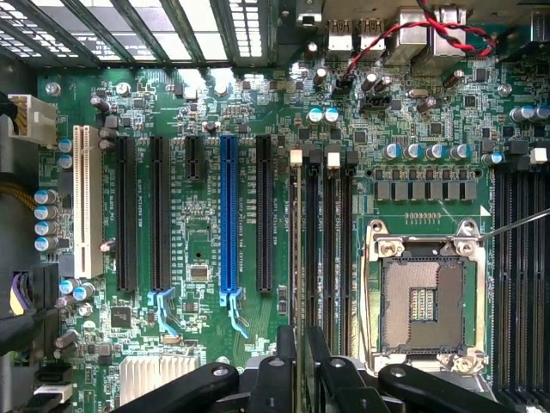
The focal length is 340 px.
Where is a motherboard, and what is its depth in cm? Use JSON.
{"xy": [226, 206], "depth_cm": 19.7}
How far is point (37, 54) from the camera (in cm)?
18.6
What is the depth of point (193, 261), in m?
0.206
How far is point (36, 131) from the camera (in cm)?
18.5
